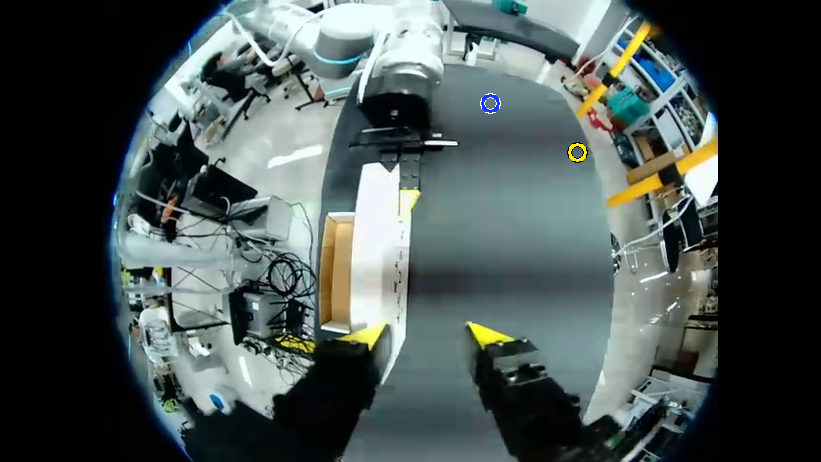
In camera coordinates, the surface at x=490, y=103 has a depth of 41 centimeters.
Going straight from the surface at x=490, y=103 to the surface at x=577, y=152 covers 27 centimeters.
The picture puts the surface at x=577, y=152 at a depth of 39 centimeters.
